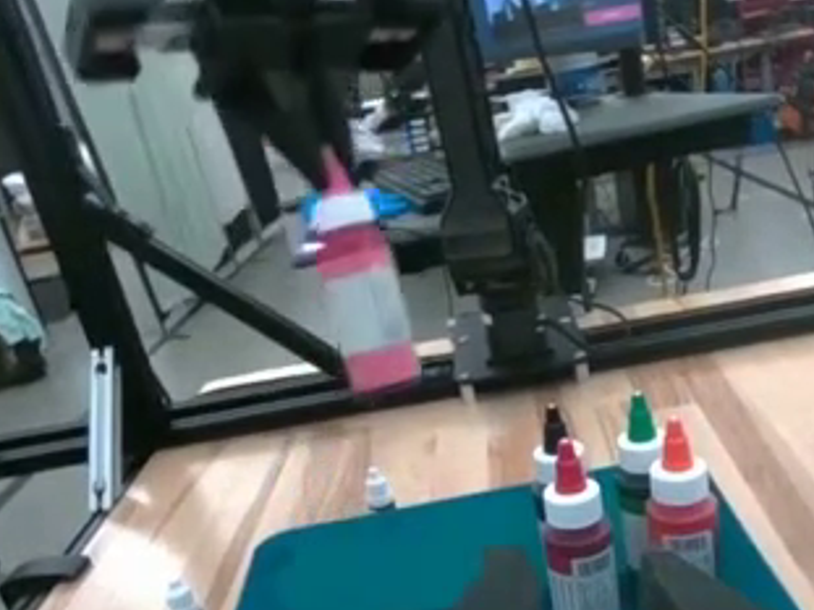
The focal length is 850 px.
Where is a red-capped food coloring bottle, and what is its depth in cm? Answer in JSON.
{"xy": [577, 530], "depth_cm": 39.9}
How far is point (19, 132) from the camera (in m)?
0.689
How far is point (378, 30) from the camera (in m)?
0.448
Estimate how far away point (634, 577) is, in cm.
47.4
